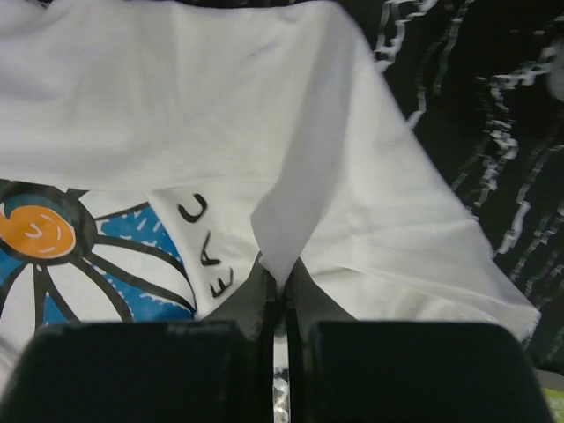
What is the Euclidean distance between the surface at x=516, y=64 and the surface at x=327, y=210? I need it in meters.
roughly 0.179m

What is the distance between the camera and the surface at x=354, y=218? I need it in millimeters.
roughly 263mm

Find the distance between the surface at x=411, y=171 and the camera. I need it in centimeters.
roughly 25.5cm

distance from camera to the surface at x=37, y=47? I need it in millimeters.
roughly 184mm

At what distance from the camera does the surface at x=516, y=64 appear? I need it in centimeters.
roughly 25.6cm

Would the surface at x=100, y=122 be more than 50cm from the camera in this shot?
no

